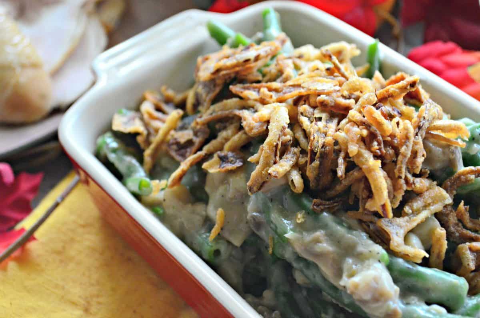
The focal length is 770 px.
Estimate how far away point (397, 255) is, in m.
0.250
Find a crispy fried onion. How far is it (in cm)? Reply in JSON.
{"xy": [285, 89], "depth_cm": 28.4}
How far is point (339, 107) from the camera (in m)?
0.266
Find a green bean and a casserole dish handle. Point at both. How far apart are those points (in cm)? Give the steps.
Green bean: pixel (429, 283), depth ≈ 24.5 cm
Casserole dish handle: pixel (149, 43), depth ≈ 34.0 cm
Offset in the image plane ≈ 13.5 cm
Depth offset = 34.0 - 24.5 = 9.5 cm
Distance = sqrt(offset in the image plane^2 + depth offset^2) = sqrt(13.5^2 + 9.5^2) = 16.5 cm
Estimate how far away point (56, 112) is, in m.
0.392
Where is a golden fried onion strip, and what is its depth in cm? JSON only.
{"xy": [412, 221], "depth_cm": 24.9}
